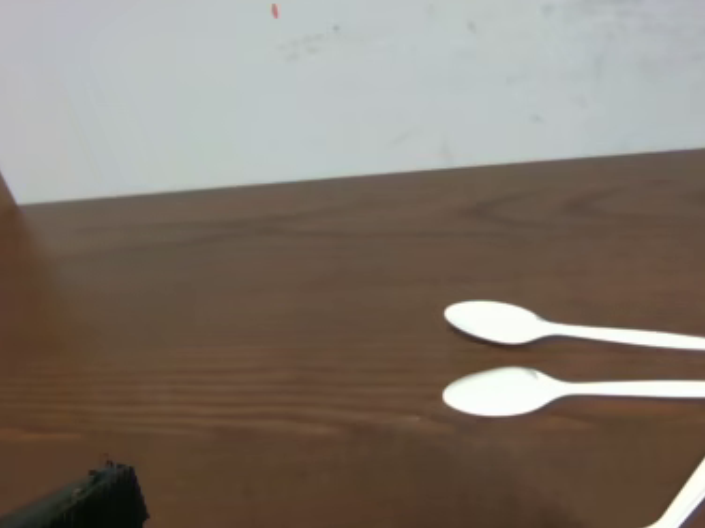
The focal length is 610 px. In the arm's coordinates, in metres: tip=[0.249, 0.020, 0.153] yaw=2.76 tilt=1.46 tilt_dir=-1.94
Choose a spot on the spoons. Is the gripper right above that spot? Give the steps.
Spoons: pixel (585, 332)
Spot straight below the gripper: below the image
Error right in the image ≈ 0.084 m
Error up in the image ≈ 0.235 m
Image right, in the arm's axes = (cos(yaw), sin(yaw)) = (cos(2.76), sin(2.76)) = (-0.928, 0.372)
Image up, in the arm's axes = (-sin(yaw), cos(yaw)) = (-0.372, -0.928)
Move = error right · image right + error up · image up = 0.084 · (-0.928, 0.372) + 0.235 · (-0.372, -0.928) = (-0.165, -0.187) m
Goal = tip + move = (0.249, 0.020) + (-0.165, -0.187) = (0.084, -0.167) m
Distance to move = √((-0.165)² + (-0.187)²) = 0.249 m
Lined up (within 0.02 m)? 0.249 ≥ 0.02, so no
